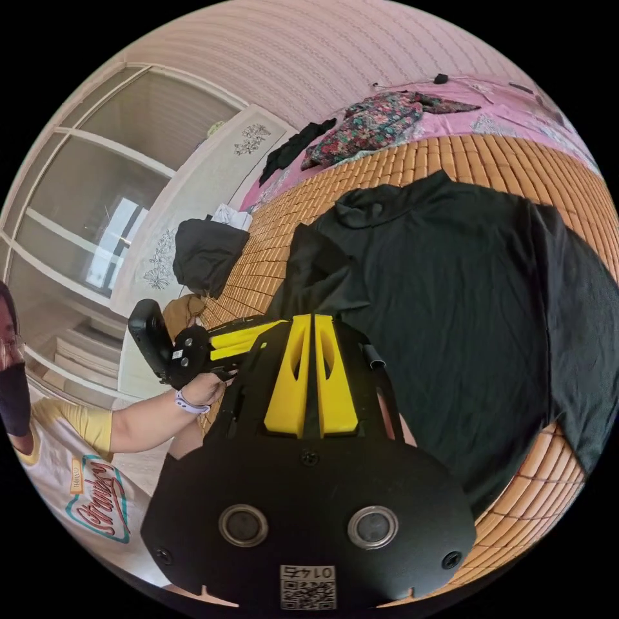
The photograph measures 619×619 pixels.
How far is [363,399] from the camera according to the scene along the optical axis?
0.065m

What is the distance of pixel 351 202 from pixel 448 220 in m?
0.160

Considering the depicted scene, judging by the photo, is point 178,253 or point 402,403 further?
point 178,253

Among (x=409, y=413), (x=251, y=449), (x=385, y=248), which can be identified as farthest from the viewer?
(x=385, y=248)

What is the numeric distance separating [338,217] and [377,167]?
0.158 metres

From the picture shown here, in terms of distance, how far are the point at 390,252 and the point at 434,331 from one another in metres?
0.109

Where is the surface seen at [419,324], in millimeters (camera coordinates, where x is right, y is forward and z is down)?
(102, 151, 9)

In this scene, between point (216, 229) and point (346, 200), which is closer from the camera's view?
point (346, 200)

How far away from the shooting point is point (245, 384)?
0.233 ft

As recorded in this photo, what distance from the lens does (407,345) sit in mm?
153

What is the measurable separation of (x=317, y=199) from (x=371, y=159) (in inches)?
6.32

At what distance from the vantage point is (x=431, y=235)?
0.166 meters

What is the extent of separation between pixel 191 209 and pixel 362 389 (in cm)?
124.9

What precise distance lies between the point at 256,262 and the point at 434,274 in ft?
1.391

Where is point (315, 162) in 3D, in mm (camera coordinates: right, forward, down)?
(17, 452, -480)

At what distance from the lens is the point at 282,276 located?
0.352 m

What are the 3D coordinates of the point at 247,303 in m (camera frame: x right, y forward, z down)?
(-0.149, 0.414, -0.027)

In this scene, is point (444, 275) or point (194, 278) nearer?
point (444, 275)

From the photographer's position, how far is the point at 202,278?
64.1 cm

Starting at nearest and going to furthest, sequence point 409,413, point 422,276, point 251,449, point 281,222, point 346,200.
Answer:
point 251,449 → point 409,413 → point 422,276 → point 346,200 → point 281,222

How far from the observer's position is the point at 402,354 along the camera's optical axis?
0.153 metres

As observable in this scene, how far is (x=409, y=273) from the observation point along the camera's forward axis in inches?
6.84

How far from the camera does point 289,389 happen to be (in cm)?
7.0
